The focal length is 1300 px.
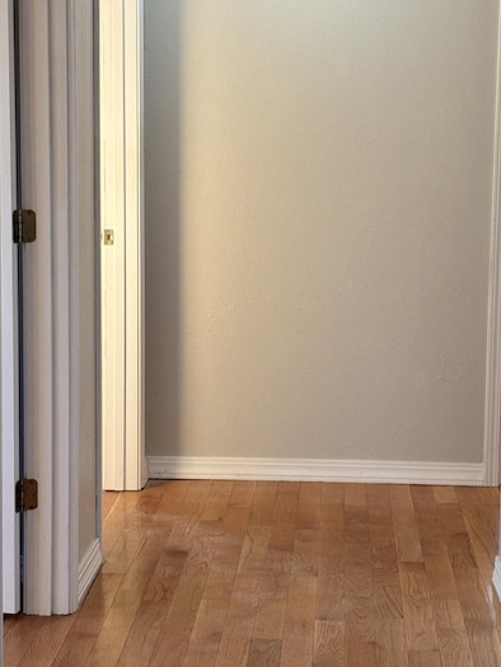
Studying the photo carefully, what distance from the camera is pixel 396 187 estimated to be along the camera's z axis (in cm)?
496

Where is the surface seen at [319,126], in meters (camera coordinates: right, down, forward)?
(0.26, -0.79, 4.95)

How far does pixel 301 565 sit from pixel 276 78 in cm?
188

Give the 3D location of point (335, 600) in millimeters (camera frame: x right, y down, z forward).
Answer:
(251, 794, 3860)

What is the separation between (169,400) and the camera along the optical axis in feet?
17.0

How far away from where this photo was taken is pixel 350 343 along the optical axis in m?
5.06

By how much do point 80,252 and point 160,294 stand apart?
1.34 meters

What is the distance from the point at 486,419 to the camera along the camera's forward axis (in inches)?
199

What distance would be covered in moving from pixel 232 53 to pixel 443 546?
2001mm

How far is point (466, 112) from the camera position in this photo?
4.91 m

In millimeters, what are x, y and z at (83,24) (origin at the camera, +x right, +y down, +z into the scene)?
(-481, -888, 3741)

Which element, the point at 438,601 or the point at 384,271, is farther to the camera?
the point at 384,271

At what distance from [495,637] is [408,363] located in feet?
5.41

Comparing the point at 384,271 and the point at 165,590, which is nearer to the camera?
the point at 165,590

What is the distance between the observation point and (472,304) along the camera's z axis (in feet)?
16.4

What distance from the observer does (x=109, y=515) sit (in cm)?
469

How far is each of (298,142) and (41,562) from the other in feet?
6.66

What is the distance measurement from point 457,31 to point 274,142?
0.80 m

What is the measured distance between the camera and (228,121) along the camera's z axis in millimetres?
4975

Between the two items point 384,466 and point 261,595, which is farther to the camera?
point 384,466

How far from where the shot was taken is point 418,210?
4975mm
